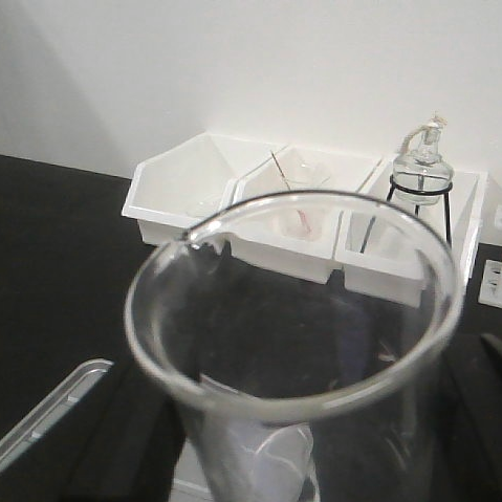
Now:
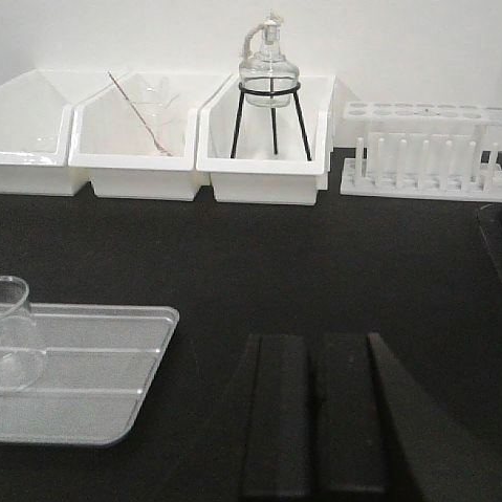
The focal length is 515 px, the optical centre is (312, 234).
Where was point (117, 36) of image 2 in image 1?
[283, 113]
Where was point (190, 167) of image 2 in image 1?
[329, 256]
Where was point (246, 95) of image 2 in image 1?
[396, 191]
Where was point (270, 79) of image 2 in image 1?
[423, 176]
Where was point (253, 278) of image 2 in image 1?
hidden
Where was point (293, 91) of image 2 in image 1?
[445, 192]
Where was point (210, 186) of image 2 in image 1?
[341, 270]
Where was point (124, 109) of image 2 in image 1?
[278, 183]
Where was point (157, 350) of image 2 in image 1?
hidden
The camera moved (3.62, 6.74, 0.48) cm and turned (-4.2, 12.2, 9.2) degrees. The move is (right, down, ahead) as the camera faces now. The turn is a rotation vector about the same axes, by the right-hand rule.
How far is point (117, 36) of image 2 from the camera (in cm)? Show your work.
In image 1: (283, 113)
Lens distortion: small
Corrected for the turn = (283, 113) rotated by (4.2, -12.2, -9.2) degrees = (145, 82)
Shift in y = 82 - 36 = 46 px
Pixels from centre = 82 - 234 = -152 px
Depth = (focal length * move down - pixels from centre * move ahead) / shift = (515 * 6.74 - (-152) * 0.48) / 46 = (3471.1 - (-72.96)) / 46 = 3544.06 / 46 = 77.0 cm
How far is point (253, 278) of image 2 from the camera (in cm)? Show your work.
In image 1: hidden, so can't triangulate
Depth ≈ 52.7 cm
